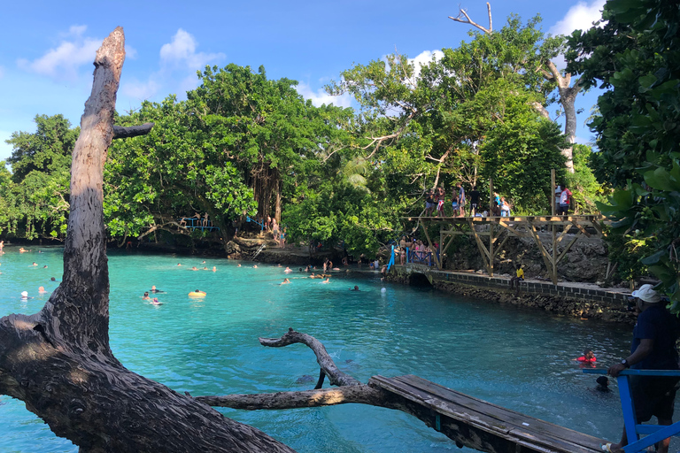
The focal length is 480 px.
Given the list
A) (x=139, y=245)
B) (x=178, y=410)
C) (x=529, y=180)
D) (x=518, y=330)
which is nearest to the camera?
(x=178, y=410)

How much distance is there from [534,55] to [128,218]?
30159 mm

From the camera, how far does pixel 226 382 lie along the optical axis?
34.0 feet

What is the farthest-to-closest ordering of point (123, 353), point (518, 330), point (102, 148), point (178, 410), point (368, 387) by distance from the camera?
point (518, 330), point (123, 353), point (368, 387), point (102, 148), point (178, 410)

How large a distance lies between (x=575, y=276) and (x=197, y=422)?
804 inches

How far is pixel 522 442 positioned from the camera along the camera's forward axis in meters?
4.18

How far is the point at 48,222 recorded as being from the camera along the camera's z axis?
154ft

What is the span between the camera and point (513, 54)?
25.5m

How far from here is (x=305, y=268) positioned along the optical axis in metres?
32.7

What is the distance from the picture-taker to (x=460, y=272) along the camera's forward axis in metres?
24.3

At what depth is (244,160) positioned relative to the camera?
3516 centimetres

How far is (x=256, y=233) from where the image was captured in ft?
136

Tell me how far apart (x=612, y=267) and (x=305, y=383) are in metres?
13.4

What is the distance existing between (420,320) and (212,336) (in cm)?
737

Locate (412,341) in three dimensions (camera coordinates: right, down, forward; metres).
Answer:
(2.20, 3.49, 14.61)

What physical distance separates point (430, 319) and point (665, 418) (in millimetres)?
13205

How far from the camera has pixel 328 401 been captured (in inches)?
195

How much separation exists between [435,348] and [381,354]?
5.83 feet

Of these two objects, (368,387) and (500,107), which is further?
(500,107)

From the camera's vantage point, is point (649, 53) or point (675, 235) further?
point (649, 53)

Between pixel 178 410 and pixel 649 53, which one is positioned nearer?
pixel 178 410

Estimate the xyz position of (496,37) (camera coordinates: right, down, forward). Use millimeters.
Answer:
(8576, -10374, 26344)

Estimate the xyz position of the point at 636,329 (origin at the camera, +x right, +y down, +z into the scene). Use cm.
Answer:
(283, 99, 459)
